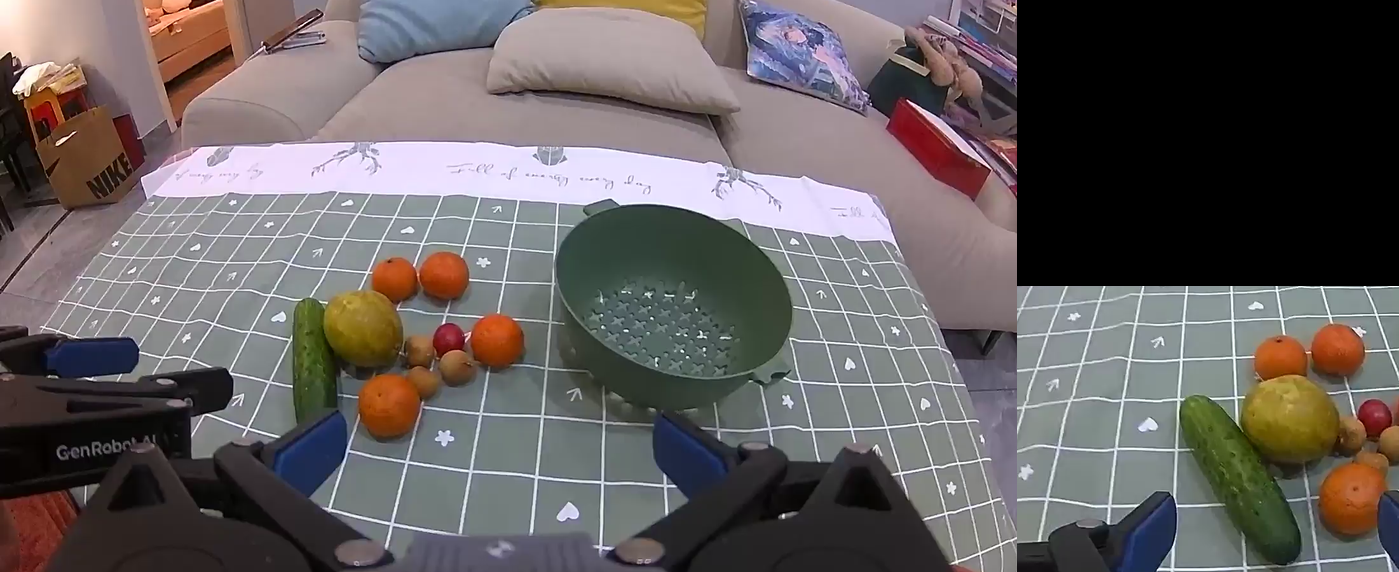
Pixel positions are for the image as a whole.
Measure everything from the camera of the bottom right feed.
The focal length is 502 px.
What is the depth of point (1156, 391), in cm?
41.0
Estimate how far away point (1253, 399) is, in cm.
33.5
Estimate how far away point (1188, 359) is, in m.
0.438
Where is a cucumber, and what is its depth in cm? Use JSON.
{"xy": [1239, 476], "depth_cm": 31.5}
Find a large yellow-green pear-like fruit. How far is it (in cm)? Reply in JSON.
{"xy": [1290, 419], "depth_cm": 32.3}
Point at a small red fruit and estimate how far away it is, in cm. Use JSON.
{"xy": [1374, 415], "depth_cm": 37.3}
